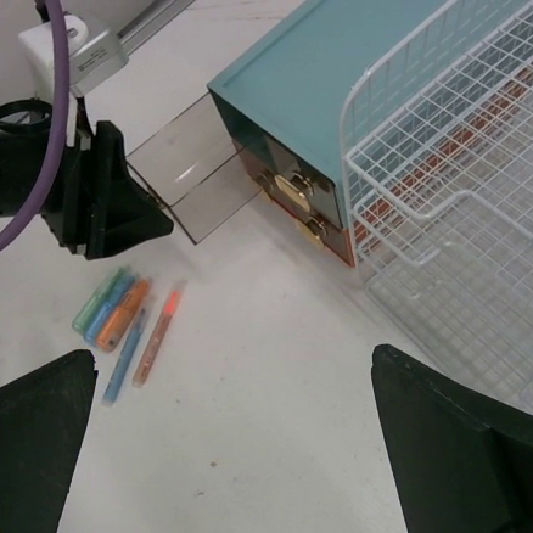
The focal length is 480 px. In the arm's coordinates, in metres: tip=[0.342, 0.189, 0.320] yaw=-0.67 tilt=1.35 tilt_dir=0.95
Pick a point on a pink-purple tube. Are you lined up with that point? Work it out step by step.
Pink-purple tube: at (59, 100)
Spot straight below the gripper: (331, 470)
Offset right in the image ~ -0.099 m
Offset up in the image ~ 0.156 m
Image right, in the arm's axes = (cos(yaw), sin(yaw)) = (cos(-0.67), sin(-0.67)) = (0.784, -0.621)
Image up, in the arm's axes = (-sin(yaw), cos(yaw)) = (0.621, 0.784)
Move = offset right * image right + offset up * image up = -0.099 * (0.784, -0.621) + 0.156 * (0.621, 0.784) = (0.019, 0.184) m
Goal = tip + move = (0.342, 0.189) + (0.019, 0.184) = (0.361, 0.373) m
Length of the move = sqrt(0.019**2 + 0.184**2) = 0.185 m
Lined up (within 0.02 m)? 0.185 >= 0.02, so no
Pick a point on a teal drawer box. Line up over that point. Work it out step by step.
Teal drawer box: at (280, 96)
Spot straight below the gripper: (331, 470)
Offset right in the image ~ -0.002 m
Offset up in the image ~ 0.268 m
Image right, in the arm's axes = (cos(yaw), sin(yaw)) = (cos(-0.67), sin(-0.67)) = (0.784, -0.621)
Image up, in the arm's axes = (-sin(yaw), cos(yaw)) = (0.621, 0.784)
Move = offset right * image right + offset up * image up = -0.002 * (0.784, -0.621) + 0.268 * (0.621, 0.784) = (0.165, 0.211) m
Goal = tip + move = (0.342, 0.189) + (0.165, 0.211) = (0.507, 0.400) m
Length of the move = sqrt(0.165**2 + 0.211**2) = 0.268 m
Lined up already (within 0.02 m)? 0.268 >= 0.02, so no
